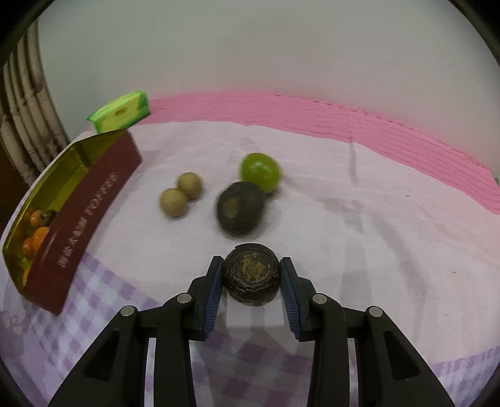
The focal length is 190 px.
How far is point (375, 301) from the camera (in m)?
0.101
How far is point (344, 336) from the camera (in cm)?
5.2
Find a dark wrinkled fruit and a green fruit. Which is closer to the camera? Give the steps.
Dark wrinkled fruit: pixel (251, 271), depth ≈ 10.3 cm
Green fruit: pixel (260, 171), depth ≈ 14.8 cm
Comparison: 10.3 < 14.8
Answer: dark wrinkled fruit
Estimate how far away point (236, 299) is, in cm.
11.5
